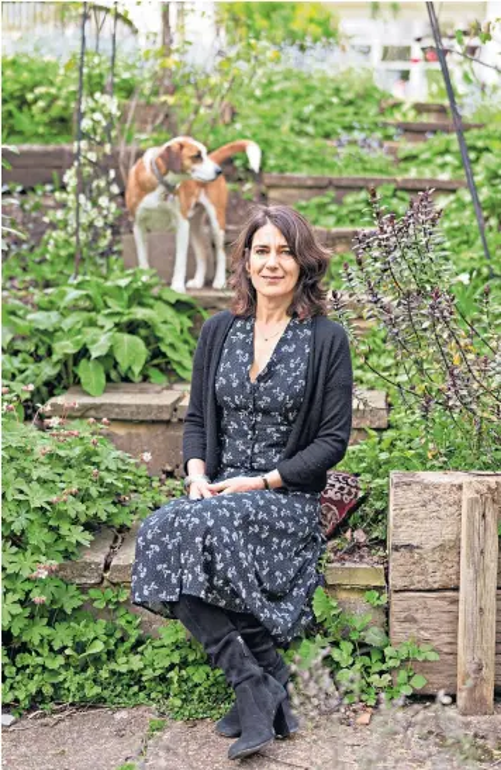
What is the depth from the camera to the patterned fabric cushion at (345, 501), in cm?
391.6
